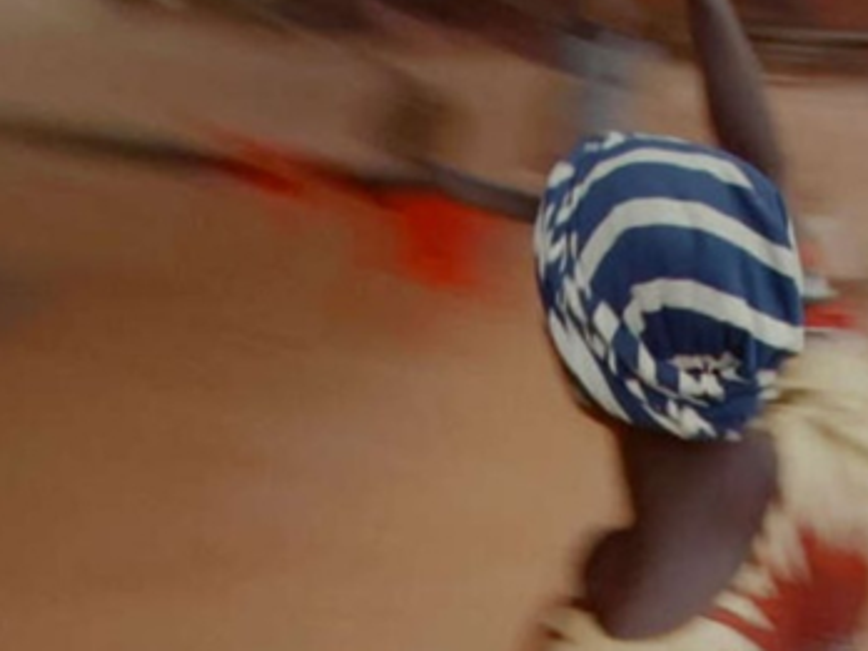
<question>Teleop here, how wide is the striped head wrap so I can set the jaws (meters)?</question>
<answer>around 0.21 metres</answer>
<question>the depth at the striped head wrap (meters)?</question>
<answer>around 2.62 metres</answer>
